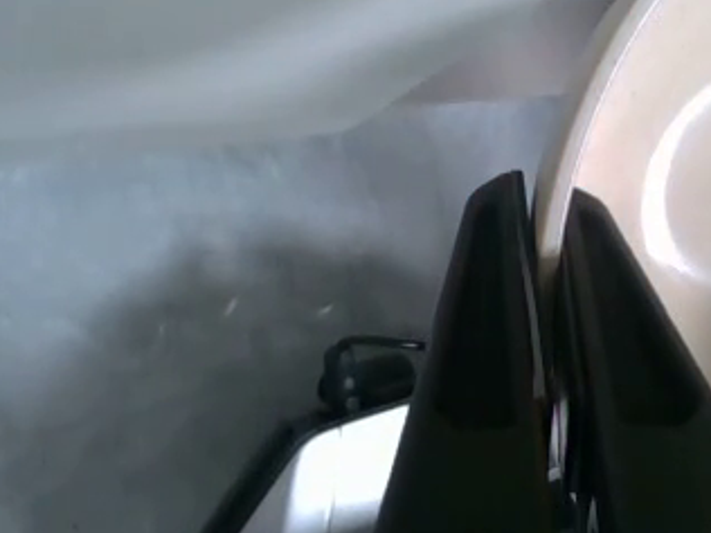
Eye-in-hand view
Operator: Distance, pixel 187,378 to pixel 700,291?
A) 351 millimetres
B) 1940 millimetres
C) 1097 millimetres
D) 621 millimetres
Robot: D
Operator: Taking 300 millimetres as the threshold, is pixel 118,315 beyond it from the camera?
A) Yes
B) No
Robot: A
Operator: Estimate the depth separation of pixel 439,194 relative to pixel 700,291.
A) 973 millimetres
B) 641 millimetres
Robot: B
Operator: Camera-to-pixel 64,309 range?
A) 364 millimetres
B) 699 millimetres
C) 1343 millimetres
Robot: B
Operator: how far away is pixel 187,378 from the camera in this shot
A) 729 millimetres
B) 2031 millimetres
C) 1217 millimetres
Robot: A
